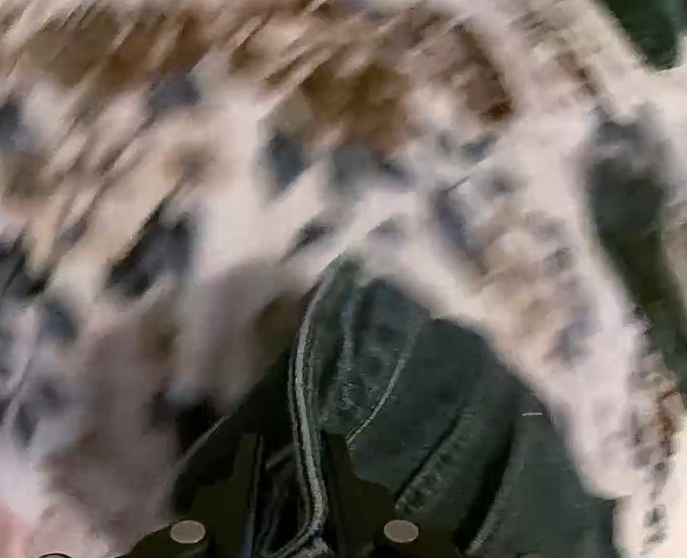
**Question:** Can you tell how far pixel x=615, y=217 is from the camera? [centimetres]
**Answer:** 36.6 cm

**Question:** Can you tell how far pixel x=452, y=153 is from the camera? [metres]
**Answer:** 0.295 m

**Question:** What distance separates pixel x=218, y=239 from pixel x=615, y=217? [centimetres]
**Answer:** 36.0 cm

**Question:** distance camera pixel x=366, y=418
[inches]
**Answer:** 6.5 in

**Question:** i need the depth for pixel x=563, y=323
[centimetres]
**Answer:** 30.2 cm

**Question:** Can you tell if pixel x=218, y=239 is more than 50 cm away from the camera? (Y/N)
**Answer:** N

